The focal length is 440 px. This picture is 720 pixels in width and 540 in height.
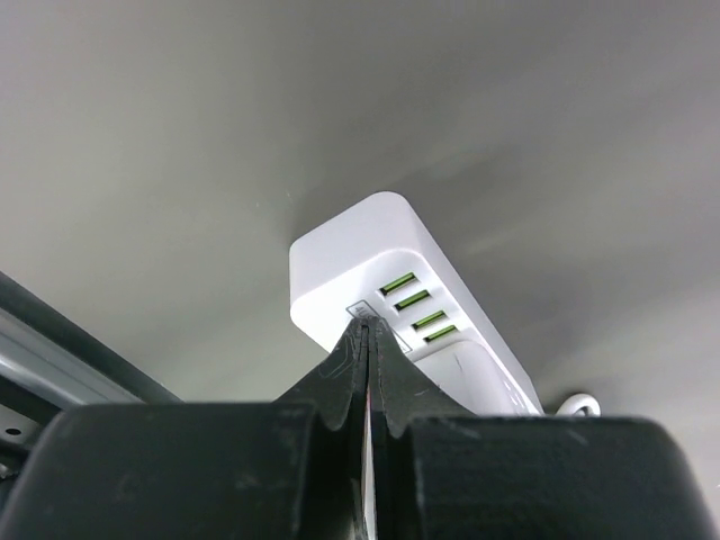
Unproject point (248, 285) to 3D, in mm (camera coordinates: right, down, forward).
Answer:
(-46, 6, 172)

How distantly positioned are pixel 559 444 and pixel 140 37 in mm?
130

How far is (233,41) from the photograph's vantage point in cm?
11.4

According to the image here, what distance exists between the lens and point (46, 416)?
207 millimetres

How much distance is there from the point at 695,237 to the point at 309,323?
162 millimetres

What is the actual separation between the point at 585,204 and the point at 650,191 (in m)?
0.025

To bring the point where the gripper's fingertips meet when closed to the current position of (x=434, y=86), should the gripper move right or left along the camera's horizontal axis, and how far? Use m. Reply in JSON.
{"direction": "right", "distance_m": 0.019}

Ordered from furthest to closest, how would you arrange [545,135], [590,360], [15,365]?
[590,360] → [15,365] → [545,135]

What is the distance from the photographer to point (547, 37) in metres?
0.122

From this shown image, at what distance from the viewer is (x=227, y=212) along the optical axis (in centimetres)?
14.9

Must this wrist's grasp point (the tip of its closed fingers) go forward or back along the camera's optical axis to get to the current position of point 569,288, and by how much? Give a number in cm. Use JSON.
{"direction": "forward", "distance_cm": 4.4}

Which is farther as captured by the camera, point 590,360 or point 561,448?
point 590,360

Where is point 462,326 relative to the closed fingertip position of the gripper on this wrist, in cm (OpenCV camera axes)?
(3.3, 0.0, 0.3)

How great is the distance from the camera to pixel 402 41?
0.389ft

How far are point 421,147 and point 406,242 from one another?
0.107ft

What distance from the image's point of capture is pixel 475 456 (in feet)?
0.103

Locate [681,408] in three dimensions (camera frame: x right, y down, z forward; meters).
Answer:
(0.205, 0.090, 0.283)

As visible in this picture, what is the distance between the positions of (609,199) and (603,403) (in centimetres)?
16.0

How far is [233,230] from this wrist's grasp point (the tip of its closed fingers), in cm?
5.8

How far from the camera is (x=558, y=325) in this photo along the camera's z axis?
21.0 cm

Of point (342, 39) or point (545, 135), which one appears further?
point (545, 135)

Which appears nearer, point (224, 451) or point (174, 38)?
point (224, 451)

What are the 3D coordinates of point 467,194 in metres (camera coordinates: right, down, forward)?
(0.036, -0.027, 0.154)

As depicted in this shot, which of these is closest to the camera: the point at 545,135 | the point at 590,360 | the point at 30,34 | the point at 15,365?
the point at 30,34

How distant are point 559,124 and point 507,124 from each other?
1.7 centimetres

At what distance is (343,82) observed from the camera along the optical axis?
0.408 feet

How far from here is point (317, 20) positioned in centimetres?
11.3
